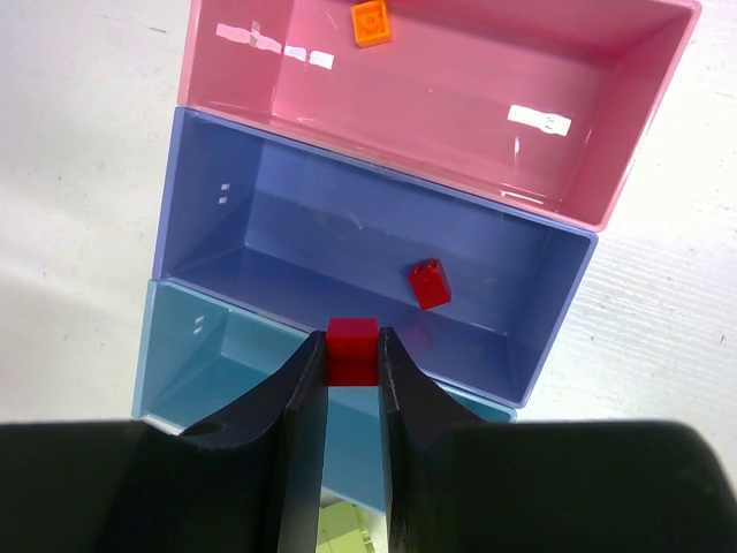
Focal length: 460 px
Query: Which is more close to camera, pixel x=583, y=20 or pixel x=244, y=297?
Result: pixel x=583, y=20
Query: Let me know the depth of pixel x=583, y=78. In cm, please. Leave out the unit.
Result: 20.6
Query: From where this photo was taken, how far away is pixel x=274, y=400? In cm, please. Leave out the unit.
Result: 8.8
